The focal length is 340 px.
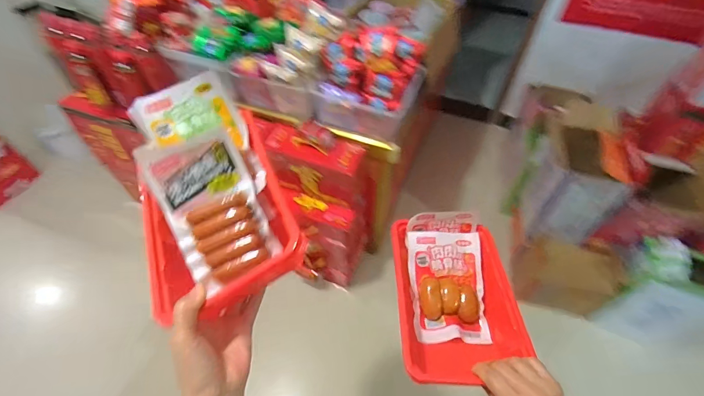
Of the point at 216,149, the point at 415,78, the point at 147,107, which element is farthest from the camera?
the point at 415,78

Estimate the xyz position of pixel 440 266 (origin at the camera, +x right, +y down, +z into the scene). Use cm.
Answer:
(14.0, 10.9, 53.6)

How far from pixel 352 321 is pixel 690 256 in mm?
1198

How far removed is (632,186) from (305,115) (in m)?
1.14

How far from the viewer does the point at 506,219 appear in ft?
5.66

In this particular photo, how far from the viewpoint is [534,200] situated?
139.1cm

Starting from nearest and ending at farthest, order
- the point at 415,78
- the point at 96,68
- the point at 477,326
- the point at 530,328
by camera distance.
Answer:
the point at 477,326, the point at 415,78, the point at 96,68, the point at 530,328

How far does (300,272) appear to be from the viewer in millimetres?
1451

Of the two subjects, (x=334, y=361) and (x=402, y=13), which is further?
(x=334, y=361)

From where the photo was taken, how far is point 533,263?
4.843ft

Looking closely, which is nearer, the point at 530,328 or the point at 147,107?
the point at 147,107

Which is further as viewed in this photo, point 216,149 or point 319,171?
point 319,171

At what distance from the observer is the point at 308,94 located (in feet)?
3.47

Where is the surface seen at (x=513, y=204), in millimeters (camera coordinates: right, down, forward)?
(780, 32, 1637)

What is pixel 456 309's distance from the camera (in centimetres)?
50.6

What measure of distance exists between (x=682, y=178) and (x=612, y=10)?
0.83 metres

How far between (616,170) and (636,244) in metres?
0.29

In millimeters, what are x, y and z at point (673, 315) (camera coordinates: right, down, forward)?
(1119, 410, 1181)

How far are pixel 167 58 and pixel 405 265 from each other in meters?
1.11

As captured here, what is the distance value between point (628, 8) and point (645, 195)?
908 millimetres

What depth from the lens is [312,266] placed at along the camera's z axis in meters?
1.44

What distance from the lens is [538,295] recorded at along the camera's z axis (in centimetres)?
151.3

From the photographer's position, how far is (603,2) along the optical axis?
1520mm
